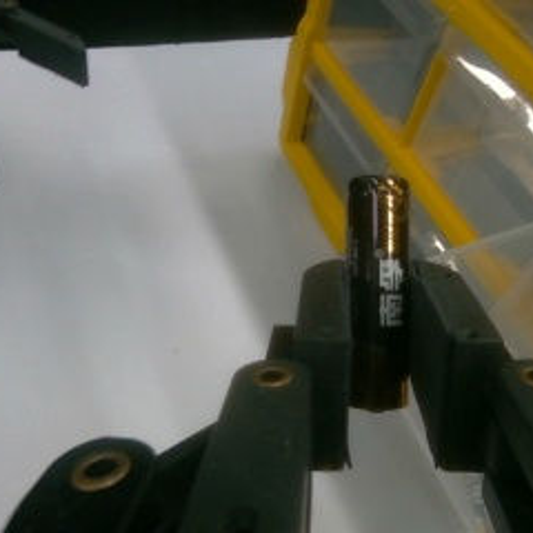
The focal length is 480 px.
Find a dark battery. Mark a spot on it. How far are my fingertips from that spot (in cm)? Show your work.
Where the fingertips would meet: pixel (370, 294), depth: about 11.2 cm
Dark battery: pixel (378, 292), depth: about 9.7 cm
Forward = object depth - fingertip depth = 9.7 - 11.2 = -1.5 cm
Right of the fingertips: about 0.0 cm
Down from the fingertips: about -0.1 cm
Total distance = sqrt(forward^2 + right^2 + down^2) = sqrt((-1.5)^2 + 0.0^2 + (-0.1)^2) = 1.5 cm
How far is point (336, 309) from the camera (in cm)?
8.0
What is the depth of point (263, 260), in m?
0.38
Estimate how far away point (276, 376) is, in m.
0.07
